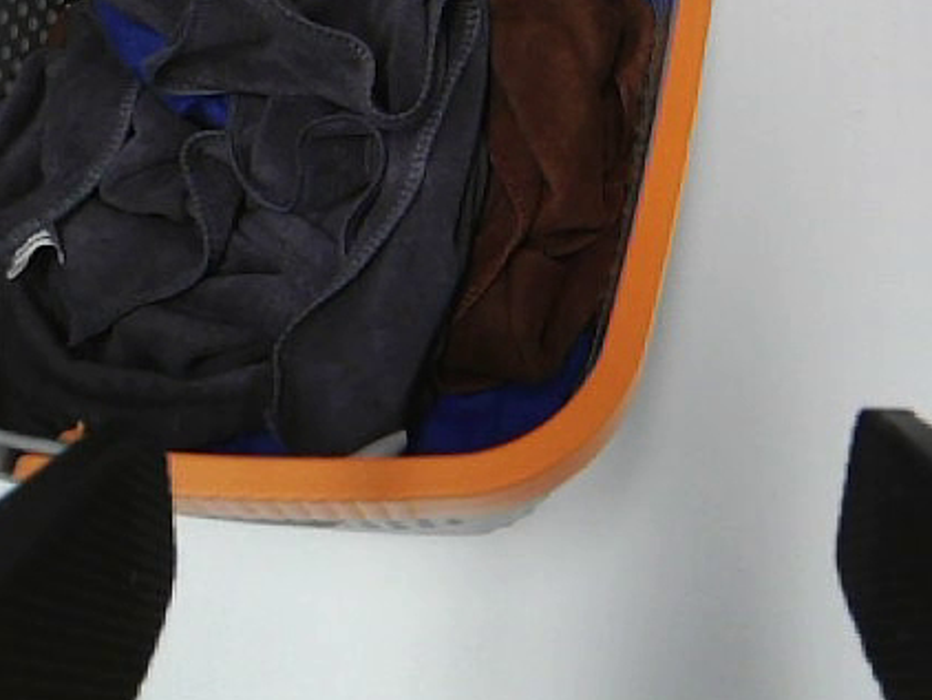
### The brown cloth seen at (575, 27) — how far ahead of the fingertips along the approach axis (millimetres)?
311

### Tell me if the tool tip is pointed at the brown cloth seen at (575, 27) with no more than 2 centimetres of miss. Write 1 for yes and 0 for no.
0

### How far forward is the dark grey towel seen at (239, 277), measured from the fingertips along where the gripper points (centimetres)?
26.0

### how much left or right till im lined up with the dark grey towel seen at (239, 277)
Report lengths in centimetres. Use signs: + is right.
-9.2

